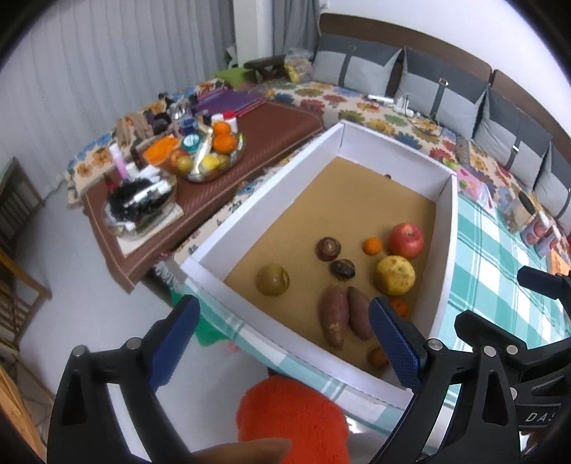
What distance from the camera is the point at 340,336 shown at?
271 mm

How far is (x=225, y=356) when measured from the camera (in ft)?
3.064

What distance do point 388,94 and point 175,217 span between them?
1409 mm

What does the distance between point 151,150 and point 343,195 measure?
653 mm

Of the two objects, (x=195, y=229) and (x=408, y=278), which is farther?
(x=195, y=229)

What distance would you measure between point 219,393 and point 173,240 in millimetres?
791

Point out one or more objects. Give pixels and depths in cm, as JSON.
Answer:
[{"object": "sweet potatoes", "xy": [334, 316], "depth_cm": 28.2}, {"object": "orange rug", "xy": [293, 421], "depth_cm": 19.3}]

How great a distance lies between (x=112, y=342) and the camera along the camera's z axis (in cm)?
92.3

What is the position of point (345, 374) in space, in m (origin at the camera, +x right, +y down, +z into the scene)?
(0.062, 0.136, 0.179)

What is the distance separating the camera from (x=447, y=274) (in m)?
0.240

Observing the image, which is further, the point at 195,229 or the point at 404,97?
the point at 404,97

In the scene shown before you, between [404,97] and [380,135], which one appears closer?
[380,135]

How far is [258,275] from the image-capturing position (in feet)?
1.041

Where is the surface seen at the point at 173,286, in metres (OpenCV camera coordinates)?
(-0.199, 0.092, 0.360)

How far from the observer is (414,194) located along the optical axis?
0.468 metres

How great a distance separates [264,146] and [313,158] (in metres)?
0.348

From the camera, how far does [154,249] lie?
495 mm

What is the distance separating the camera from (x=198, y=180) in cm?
57.7
